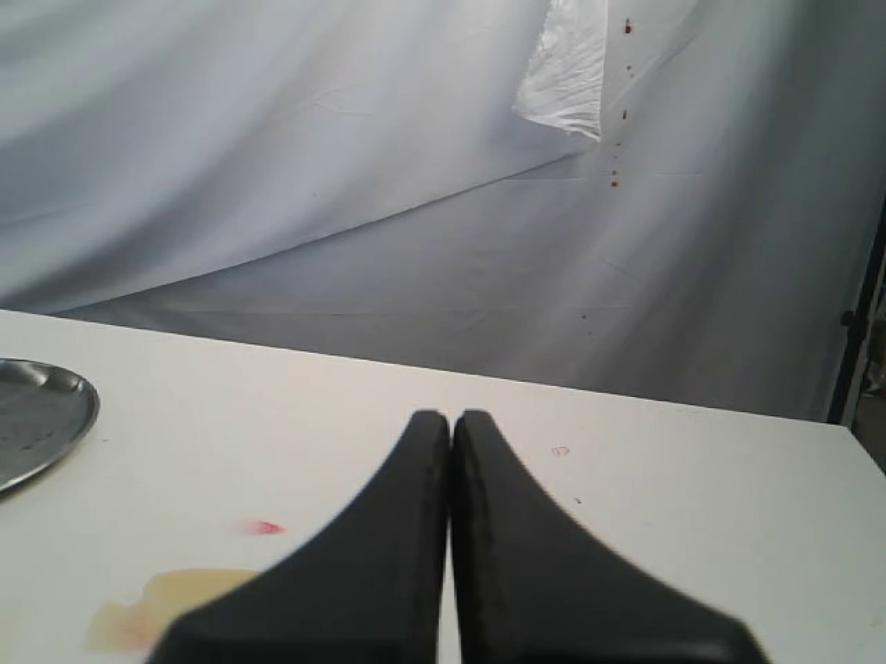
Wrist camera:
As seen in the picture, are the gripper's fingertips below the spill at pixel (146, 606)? no
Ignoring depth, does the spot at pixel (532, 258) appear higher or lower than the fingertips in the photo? higher
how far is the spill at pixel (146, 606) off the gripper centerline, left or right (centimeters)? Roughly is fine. left by 15 centimeters
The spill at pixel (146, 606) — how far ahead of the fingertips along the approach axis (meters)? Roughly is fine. 0.18 meters
